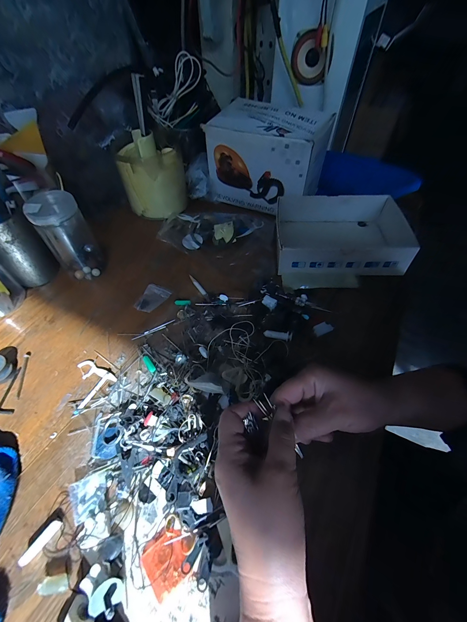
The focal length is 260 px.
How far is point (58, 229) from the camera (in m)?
0.37
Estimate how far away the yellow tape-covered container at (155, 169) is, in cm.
51.1
